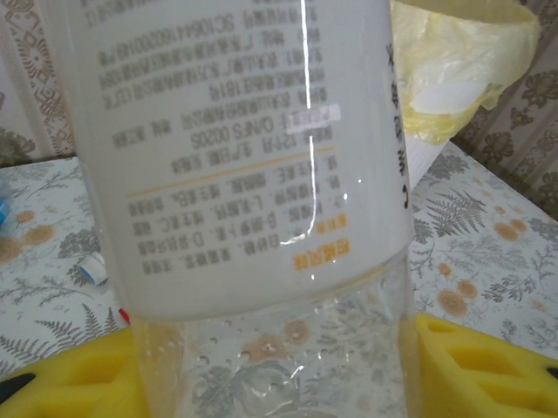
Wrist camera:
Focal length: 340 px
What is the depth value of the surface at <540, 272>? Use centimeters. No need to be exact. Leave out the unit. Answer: 52
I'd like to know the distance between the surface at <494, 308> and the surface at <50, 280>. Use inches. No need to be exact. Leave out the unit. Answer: 22
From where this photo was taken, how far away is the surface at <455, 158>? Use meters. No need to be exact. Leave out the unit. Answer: 0.72
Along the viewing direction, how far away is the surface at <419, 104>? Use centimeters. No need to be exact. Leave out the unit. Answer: 36
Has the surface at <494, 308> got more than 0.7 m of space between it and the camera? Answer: nope
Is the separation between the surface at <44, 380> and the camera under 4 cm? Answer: nope
